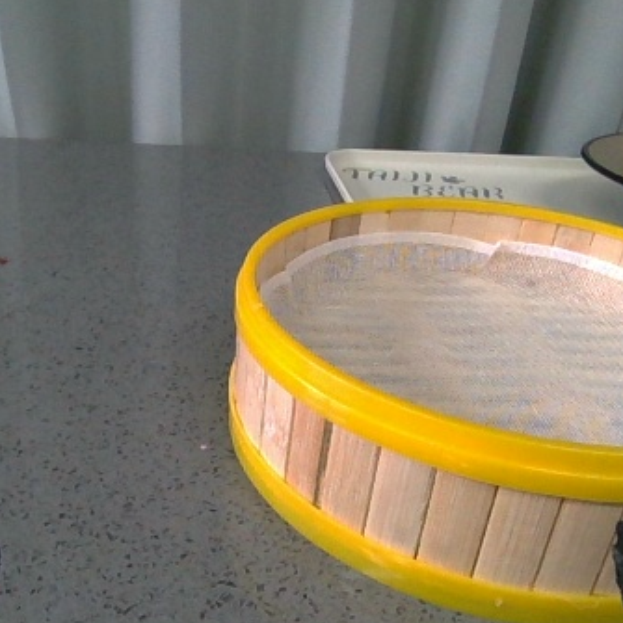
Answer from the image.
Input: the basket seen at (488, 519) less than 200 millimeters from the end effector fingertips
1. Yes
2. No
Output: 1
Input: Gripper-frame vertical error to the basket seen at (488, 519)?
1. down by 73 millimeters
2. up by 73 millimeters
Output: 1
